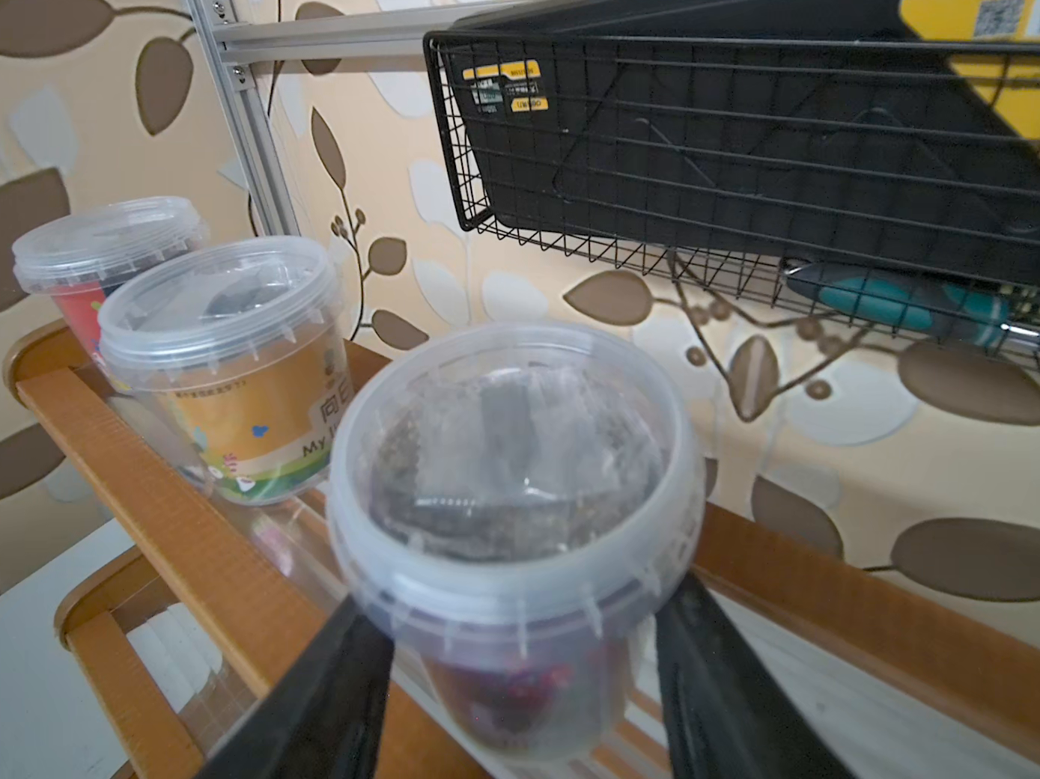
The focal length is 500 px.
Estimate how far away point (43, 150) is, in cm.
48.0
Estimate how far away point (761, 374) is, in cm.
38.6
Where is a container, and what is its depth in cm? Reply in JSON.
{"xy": [536, 596], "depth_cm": 7.4}
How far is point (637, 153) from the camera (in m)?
0.191
